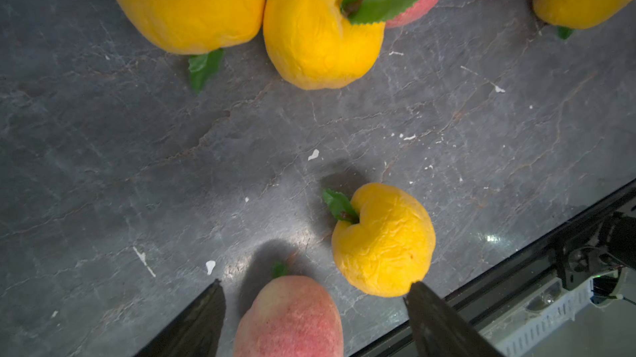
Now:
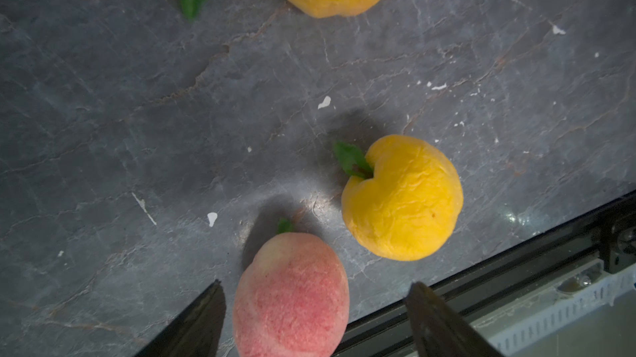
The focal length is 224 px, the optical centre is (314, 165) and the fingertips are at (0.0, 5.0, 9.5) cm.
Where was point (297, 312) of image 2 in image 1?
[298, 356]
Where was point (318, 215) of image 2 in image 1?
[311, 256]
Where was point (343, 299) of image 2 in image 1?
[338, 338]
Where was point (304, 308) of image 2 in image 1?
[304, 352]
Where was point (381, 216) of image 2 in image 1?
[368, 260]
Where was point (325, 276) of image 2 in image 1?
[321, 318]
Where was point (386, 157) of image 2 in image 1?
[369, 205]
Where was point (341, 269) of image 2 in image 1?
[335, 309]
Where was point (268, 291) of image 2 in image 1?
[270, 338]
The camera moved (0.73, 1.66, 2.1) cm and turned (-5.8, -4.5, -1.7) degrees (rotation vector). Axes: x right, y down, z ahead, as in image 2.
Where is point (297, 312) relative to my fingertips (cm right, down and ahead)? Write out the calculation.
Match in image 1: (298, 356)
Lens distortion: small, but non-square pixels can throw off triangulation
Depth by eye ~ 12.0 cm
Right of the camera ~ -0.9 cm
Down from the camera ~ 7.4 cm
From the fingertips = (right, down, depth) - fingertips = (-0.9, 7.4, 12.0) - (0.0, 5.0, 9.5) = (-0.9, 2.4, 2.5) cm
Between the fingers? no
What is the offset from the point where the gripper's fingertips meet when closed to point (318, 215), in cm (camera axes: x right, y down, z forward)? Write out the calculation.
Match in image 1: (311, 256)
Lens distortion: small, but non-square pixels can throw off triangulation
Depth by eye ~ 18.5 cm
Right of the camera ~ 0.3 cm
Down from the camera ~ 3.9 cm
From the fingertips = (right, down, depth) - fingertips = (0.3, 3.9, 18.5) - (0.0, 5.0, 9.5) = (0.3, -1.1, 9.0) cm
Between the fingers? no
